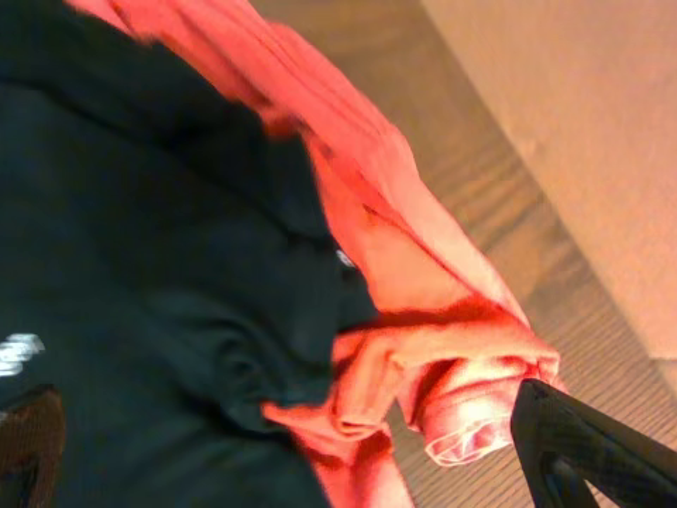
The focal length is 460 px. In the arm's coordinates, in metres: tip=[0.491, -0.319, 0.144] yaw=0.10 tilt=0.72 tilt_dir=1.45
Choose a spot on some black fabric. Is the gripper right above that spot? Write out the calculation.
Black fabric: pixel (79, 209)
Going straight down, the gripper lands at: (234, 397)
Gap right in the image ≈ -0.074 m
Gap up in the image ≈ 0.082 m
Image right, in the arm's axes = (cos(yaw), sin(yaw)) = (cos(0.10), sin(0.10)) = (0.995, 0.100)
Image up, in the arm's axes = (-sin(yaw), cos(yaw)) = (-0.100, 0.995)
Move = gap right × image right + gap up × image up = -0.074 × (0.995, 0.100) + 0.082 × (-0.100, 0.995) = (-0.082, 0.074) m
Target = tip + move = (0.491, -0.319) + (-0.082, 0.074) = (0.409, -0.245) m
Length of the move = √((-0.082)² + 0.074²) = 0.110 m
Lined up (within 0.02 m)? 0.110 ≥ 0.02, so no
